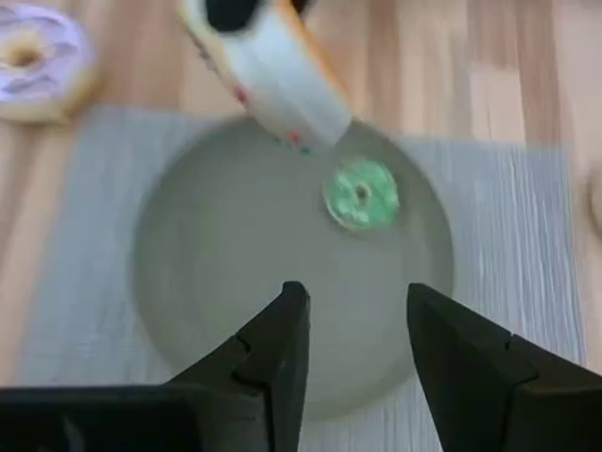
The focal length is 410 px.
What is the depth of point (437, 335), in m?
0.08
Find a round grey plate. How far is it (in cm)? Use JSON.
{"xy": [238, 231], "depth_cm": 26.6}
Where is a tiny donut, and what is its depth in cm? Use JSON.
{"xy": [24, 54], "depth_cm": 26.3}
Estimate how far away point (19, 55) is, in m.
0.26
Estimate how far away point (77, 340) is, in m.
0.24
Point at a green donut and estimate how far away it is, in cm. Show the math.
Pixel: (361, 196)
Edges: (325, 199), (397, 190)
Size in the image = √((397 − 325)² + (199 − 190)²) = 73 px
Real size ≈ 4.9 cm
Depth = focal length × real size / size in the image = 410 × 4.9 / 73 = 27.5 cm
